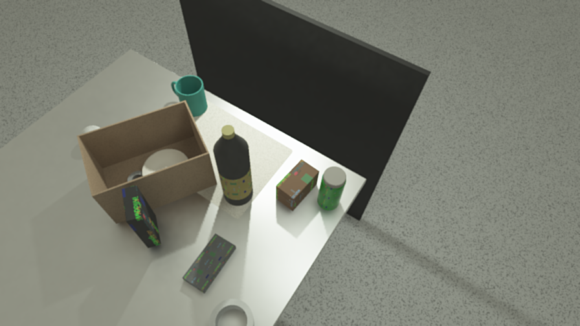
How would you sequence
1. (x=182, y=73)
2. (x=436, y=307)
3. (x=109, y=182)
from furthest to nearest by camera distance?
1. (x=182, y=73)
2. (x=436, y=307)
3. (x=109, y=182)

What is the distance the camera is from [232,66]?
1.681 metres

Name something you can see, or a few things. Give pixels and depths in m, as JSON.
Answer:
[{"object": "bottle", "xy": [234, 167], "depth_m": 0.934}, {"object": "box", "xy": [140, 216], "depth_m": 0.895}]

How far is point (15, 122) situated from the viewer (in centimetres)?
232.0

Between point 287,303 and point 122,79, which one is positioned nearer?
point 287,303

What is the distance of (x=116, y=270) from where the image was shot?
100.9 cm

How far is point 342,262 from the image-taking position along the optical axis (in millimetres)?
1935

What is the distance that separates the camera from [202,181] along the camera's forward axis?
110.5 centimetres

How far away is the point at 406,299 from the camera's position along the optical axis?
185.1 centimetres

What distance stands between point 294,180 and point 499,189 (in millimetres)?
1631

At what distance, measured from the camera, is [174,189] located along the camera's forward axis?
107.0cm

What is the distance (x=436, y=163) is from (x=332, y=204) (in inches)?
55.44

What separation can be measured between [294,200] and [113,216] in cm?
49.4

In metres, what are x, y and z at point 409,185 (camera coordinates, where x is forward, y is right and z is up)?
(2.185, 0.680, -0.131)

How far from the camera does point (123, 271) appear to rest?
39.68 inches

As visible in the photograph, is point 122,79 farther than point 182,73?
No

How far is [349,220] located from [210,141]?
3.525 ft

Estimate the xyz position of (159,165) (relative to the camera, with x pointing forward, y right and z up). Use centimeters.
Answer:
(116.8, -39.7, -0.9)
